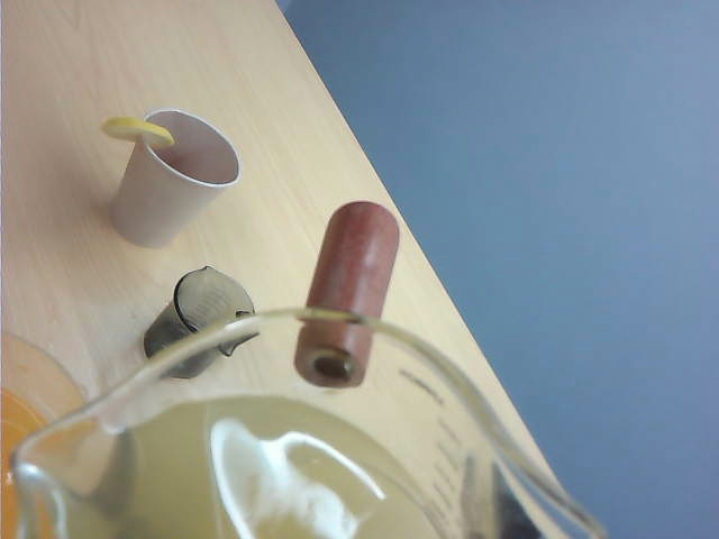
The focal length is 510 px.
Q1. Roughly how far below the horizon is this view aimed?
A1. 34°.

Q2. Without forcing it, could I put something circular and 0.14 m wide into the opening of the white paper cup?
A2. No.

